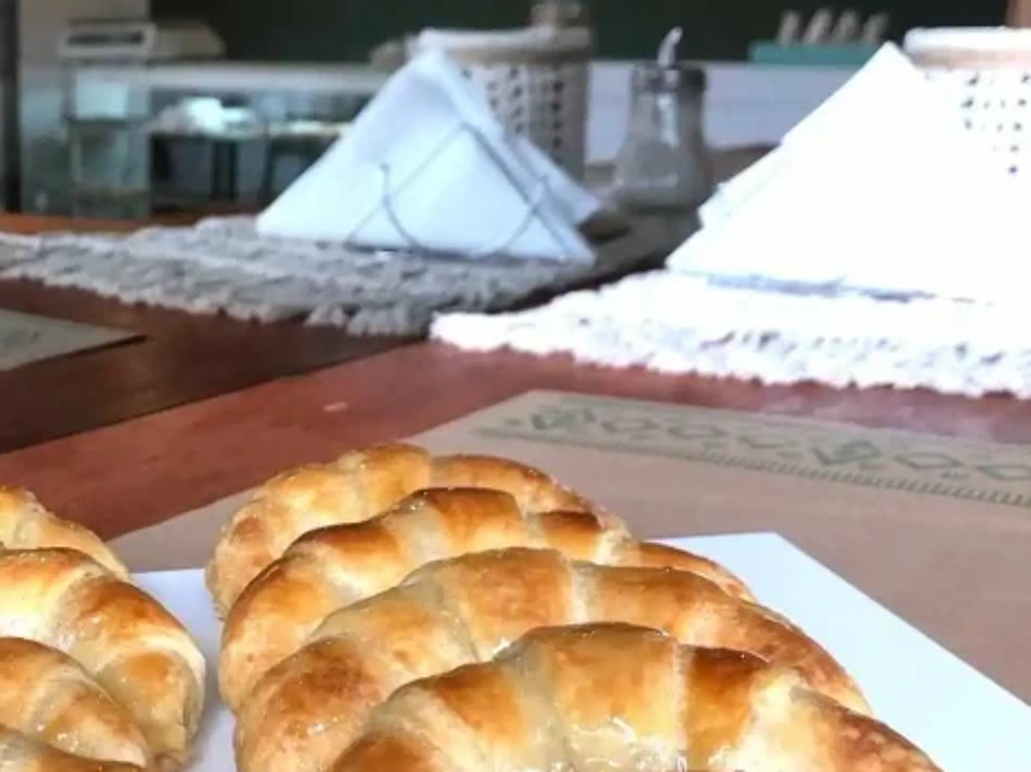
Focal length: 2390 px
Query: What distance separates the folded white napkin at <436, 179> from pixel <277, 605>? (Unit: cm) Digits only.
Result: 53
Query: Identify whichever of pixel <129, 627> and the white lace placemat at <279, 272> lies farther from the camera.
Result: white lace placemat at <279, 272>
Query: quick q: the folded white napkin at <436, 179> farther from cam than pixel <277, 605>? Yes or no?
Result: Yes
Query: Has pixel <820, 226> got more than 180 centimetres of space between it and the camera? Yes or no?
Result: No
Query: does pixel <413, 118> exceed 60 centimetres in distance from the camera
Yes or no?
Result: Yes
Query: Work out how far the white lace placemat at <279, 272> is from pixel <129, 627>. (Unit: cm) Digits only.
Result: 49
Query: Find the real distance, not the image one, between pixel <413, 118> and pixel <820, 226>. (Unit: cm) Digits only.
Result: 23
